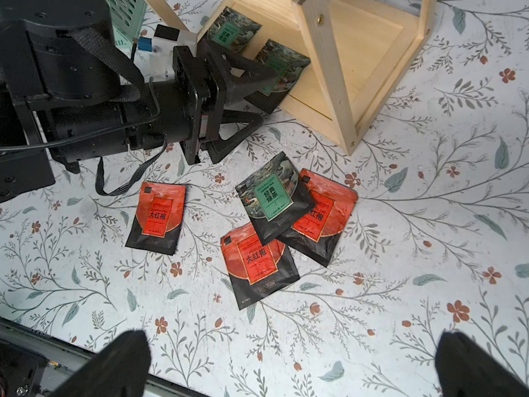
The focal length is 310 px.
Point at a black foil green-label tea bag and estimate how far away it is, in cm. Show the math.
Location: (273, 194)
Edges: (253, 173), (292, 223)
Size in the image = √((292 − 253)² + (223 − 173)²) = 63 px
True size ≈ 8.5 cm
Depth = focal length × true size / size in the image = 310 × 8.5 / 63 = 41.8 cm
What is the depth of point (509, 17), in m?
0.376
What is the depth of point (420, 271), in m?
0.321
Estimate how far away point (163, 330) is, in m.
0.383
